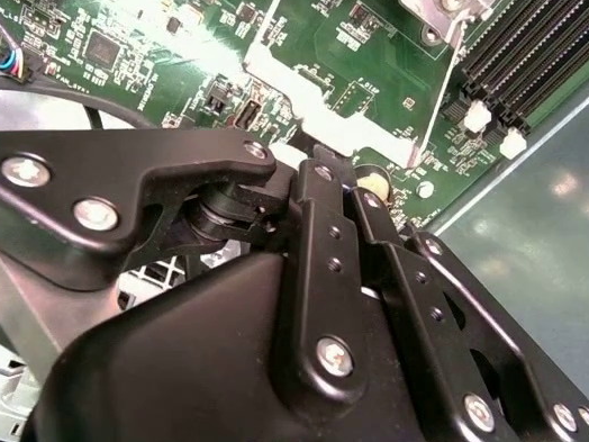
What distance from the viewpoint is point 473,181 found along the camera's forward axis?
206mm

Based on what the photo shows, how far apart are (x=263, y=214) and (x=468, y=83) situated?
0.313 ft

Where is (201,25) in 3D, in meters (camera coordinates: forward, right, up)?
(0.164, -0.034, 0.071)

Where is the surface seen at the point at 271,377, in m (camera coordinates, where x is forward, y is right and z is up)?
(0.069, -0.004, -0.024)

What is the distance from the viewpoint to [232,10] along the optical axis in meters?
0.161

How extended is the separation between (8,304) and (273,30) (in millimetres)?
132

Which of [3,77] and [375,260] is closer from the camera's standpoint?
[375,260]

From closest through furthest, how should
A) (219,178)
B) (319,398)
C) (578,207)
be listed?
(319,398), (219,178), (578,207)

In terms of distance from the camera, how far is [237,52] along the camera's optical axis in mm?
170

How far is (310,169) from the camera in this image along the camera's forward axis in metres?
0.131

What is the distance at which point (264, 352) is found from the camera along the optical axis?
0.236 feet

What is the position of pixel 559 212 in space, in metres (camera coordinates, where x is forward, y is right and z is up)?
(0.163, 0.097, 0.003)

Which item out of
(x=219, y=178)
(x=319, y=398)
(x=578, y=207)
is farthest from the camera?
(x=578, y=207)

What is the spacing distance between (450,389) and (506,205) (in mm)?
134

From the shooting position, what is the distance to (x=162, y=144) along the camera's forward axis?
0.330 feet

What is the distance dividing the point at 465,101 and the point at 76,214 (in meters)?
0.141

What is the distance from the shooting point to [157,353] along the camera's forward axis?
0.062 m

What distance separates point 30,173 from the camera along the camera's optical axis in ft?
0.239

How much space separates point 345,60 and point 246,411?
143 millimetres

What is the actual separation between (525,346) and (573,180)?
0.087 meters

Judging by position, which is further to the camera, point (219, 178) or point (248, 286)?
point (219, 178)

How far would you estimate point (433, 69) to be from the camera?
174 mm
